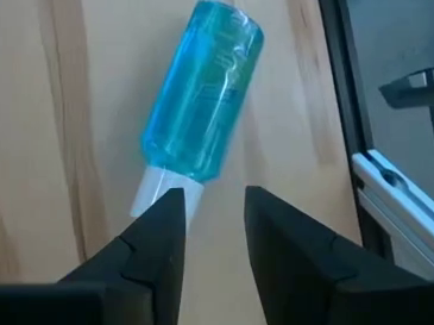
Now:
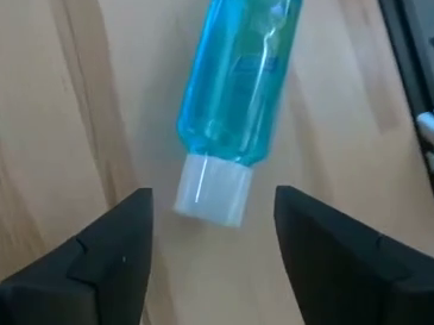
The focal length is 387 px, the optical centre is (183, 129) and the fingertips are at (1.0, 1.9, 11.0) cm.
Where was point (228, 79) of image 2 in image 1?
[191, 104]
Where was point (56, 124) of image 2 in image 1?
[31, 125]
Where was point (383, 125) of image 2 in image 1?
[322, 160]
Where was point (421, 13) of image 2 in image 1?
[365, 67]
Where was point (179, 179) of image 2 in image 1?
[137, 188]
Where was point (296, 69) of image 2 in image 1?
[251, 102]
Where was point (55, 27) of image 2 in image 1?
[41, 37]
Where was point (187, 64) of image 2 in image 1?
[156, 86]
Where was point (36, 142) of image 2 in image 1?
[11, 140]
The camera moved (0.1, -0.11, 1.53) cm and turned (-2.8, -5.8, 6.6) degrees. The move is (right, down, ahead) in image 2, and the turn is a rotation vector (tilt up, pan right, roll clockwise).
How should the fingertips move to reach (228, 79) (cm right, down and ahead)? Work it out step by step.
Match in image 1: (191, 104)
Lens distortion: small
Without the rotation = (191, 104) rotated by (2.8, 5.8, -6.6) degrees = (226, 82)
Shift in y = 82 − 79 = 3 px, too small to triangulate
Estimated depth ≈ 12.3 cm
Right of the camera = (x − centre x) × depth ÷ focal length = (228 − 183) × 12.3 ÷ 387 = 1.4 cm
Down from the camera = (y − centre y) × depth ÷ focal length = (79 − 129) × 12.3 ÷ 387 = -1.6 cm
Offset = (right, down, depth) − fingertips = (1.4, -1.6, 12.3) − (1.0, 1.9, 11.0) = (0.4, -3.5, 1.3) cm
If I closed now, would that point be between the fingertips? no
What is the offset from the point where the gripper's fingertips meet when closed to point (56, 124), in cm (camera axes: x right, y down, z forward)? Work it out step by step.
Match in image 1: (31, 125)
Lens distortion: small
Without the rotation = (31, 125) rotated by (2.8, 5.8, -6.6) degrees = (74, 121)
Shift in x = 74 − 56 = 18 px
Pixels from centre = 74 − 183 = -109 px
Depth = (focal length × move right − pixels from centre × move ahead) ÷ shift = (387 × 0.1 − (-109) × 1.53) ÷ 18 = (38.7 − (-166.77)) ÷ 18 = 205.47 ÷ 18 = 11.4 cm
Right of the camera = (x − centre x) × depth ÷ focal length = (56 − 183) × 11.4 ÷ 387 = -3.7 cm
Down from the camera = (y − centre y) × depth ÷ focal length = (124 − 129) × 11.4 ÷ 387 = -0.1 cm
Offset = (right, down, depth) − fingertips = (-3.7, -0.1, 11.4) − (1.0, 1.9, 11.0) = (-4.7, -2.0, 0.4) cm
If I closed now, would that point be between the fingertips? no
